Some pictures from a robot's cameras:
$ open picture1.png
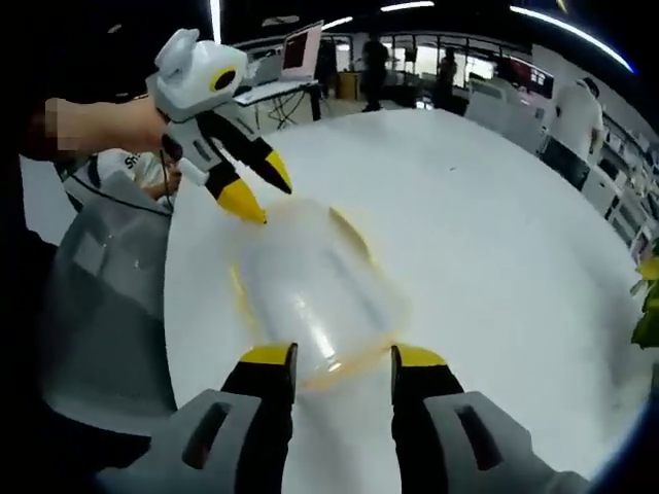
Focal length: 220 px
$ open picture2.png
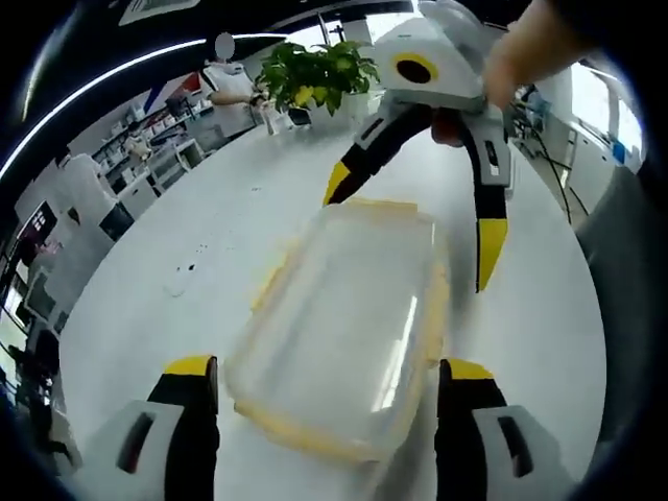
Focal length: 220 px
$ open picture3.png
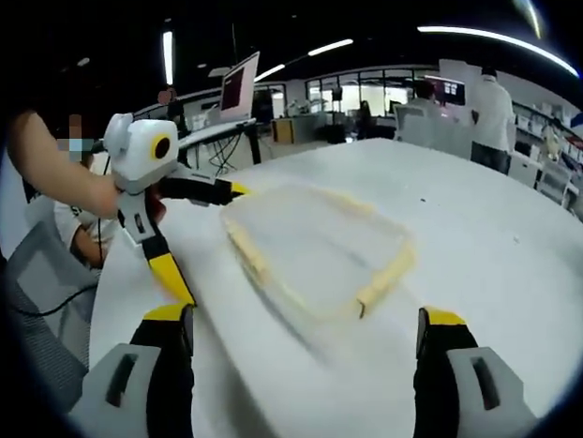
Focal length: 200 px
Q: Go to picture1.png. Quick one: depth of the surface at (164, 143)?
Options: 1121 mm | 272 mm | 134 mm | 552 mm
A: 134 mm
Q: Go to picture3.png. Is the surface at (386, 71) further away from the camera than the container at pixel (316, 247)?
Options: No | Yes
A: Yes
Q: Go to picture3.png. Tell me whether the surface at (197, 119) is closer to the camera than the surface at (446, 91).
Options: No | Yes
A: No
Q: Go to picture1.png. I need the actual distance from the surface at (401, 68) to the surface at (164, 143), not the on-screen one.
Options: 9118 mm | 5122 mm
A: 5122 mm
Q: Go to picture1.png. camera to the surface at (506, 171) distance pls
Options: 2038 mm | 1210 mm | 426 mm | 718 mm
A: 426 mm
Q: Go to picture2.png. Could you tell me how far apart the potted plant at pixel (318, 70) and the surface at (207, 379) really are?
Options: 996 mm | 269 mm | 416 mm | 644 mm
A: 644 mm
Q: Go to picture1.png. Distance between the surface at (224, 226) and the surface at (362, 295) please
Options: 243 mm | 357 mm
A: 243 mm
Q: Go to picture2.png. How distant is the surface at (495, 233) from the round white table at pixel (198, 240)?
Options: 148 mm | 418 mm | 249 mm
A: 418 mm
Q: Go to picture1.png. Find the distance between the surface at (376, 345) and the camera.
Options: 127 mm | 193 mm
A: 193 mm
